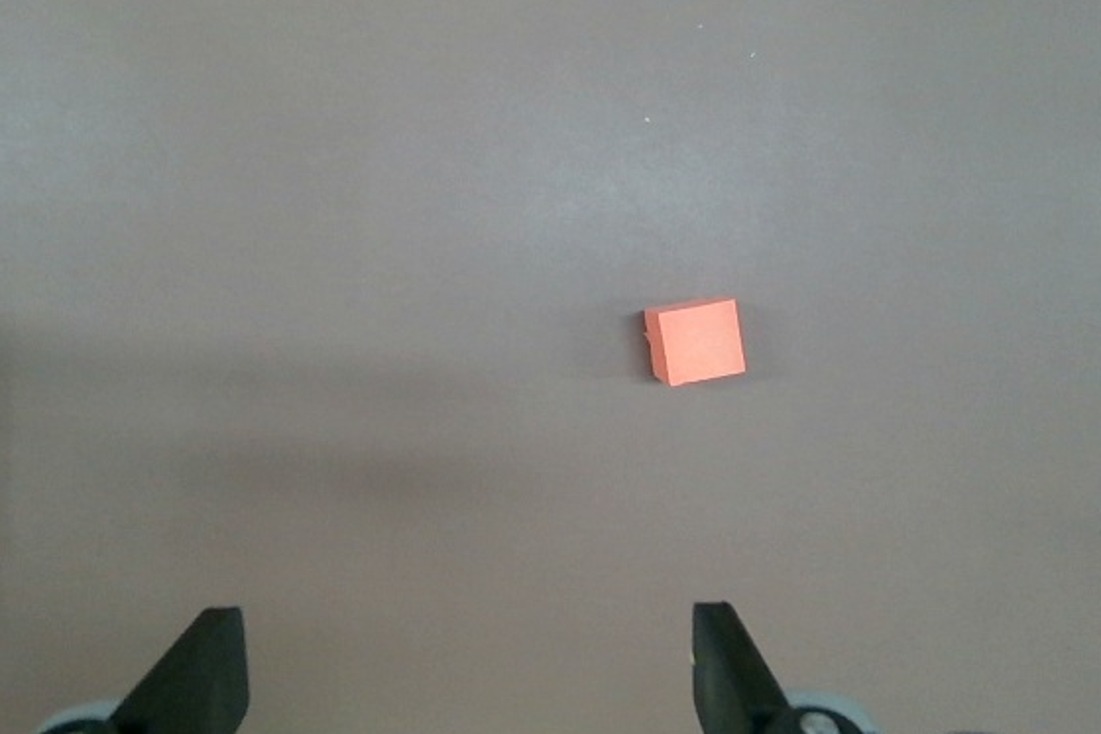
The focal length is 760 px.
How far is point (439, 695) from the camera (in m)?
0.68
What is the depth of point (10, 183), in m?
0.63
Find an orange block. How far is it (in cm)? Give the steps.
Pixel: (695, 343)
Opposite edges: (646, 350), (741, 334)
Apparent size = √((741 - 646)² + (350 - 334)²) = 96 px
Real size ≈ 7.7 cm
Distance from the camera = focal length · real size / apparent size = 760 · 7.7 / 96 = 61.0 cm
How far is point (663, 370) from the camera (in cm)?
61.2
